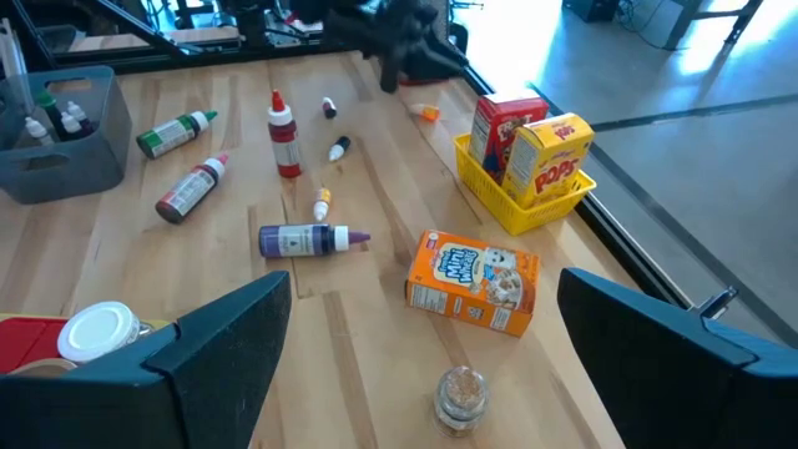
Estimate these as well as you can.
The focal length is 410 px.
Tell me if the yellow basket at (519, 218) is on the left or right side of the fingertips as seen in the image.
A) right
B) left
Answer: A
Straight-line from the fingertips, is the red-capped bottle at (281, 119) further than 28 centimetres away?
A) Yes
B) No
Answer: A
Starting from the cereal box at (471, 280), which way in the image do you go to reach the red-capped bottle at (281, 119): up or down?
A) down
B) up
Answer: B
